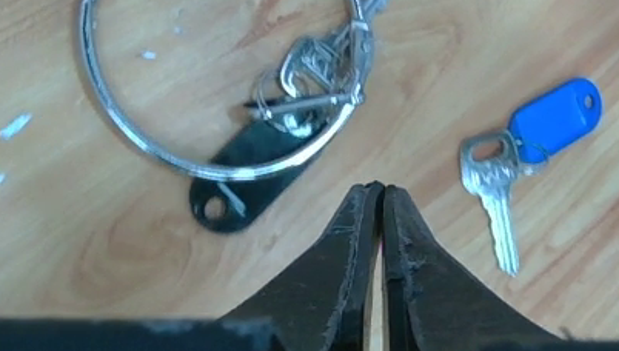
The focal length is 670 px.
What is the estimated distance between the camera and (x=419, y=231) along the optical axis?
0.376ft

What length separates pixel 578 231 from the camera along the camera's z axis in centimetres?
25.5

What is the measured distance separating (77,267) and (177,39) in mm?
67

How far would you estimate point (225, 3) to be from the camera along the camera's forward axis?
195mm

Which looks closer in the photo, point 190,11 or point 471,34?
point 190,11

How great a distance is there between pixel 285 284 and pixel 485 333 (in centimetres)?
3.0

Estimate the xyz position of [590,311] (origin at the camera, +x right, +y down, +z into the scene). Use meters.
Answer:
(0.113, 0.055, 0.260)

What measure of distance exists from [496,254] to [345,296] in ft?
0.54

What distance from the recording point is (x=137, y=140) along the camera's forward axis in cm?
18.6

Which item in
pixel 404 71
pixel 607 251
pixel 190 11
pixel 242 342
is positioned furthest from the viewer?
pixel 607 251

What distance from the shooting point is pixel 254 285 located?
0.671 feet

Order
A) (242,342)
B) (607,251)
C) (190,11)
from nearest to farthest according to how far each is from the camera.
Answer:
1. (242,342)
2. (190,11)
3. (607,251)

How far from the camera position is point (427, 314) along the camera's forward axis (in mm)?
80

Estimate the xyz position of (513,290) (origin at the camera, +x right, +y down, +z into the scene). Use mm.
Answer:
(76, 42, 244)

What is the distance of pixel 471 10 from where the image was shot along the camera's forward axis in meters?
0.23

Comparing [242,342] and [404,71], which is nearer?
[242,342]

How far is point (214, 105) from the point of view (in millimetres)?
196

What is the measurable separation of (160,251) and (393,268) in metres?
0.11

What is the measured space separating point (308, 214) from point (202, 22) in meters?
0.07

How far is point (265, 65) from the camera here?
7.94 inches

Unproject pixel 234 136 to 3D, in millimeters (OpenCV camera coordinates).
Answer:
(-21, -12, 198)

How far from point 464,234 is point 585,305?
68 mm

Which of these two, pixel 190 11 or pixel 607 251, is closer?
pixel 190 11
